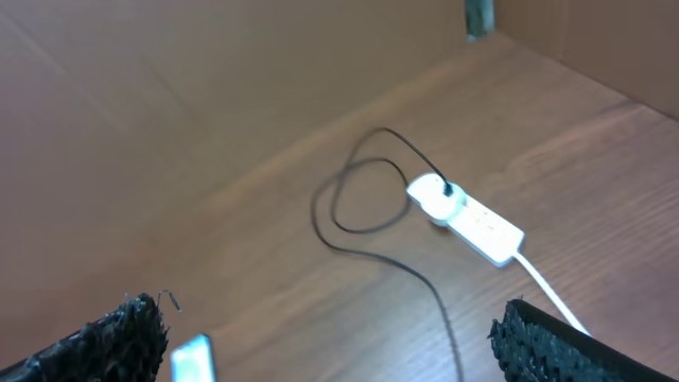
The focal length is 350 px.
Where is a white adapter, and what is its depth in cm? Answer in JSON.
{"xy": [493, 237], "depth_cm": 52.5}
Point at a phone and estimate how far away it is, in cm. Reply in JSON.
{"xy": [192, 356], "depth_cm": 61.7}
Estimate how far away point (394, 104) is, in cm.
83.5
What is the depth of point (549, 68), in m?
0.72
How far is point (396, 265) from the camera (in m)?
0.58
